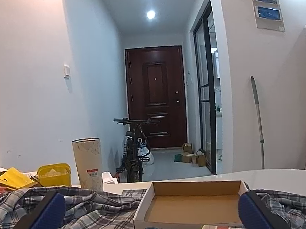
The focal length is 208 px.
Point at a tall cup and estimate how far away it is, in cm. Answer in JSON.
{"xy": [87, 164], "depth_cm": 55.3}
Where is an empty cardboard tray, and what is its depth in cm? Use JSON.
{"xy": [194, 206], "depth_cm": 46.7}
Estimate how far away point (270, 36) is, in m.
1.520
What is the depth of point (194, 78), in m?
3.491
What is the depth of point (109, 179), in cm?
152.0
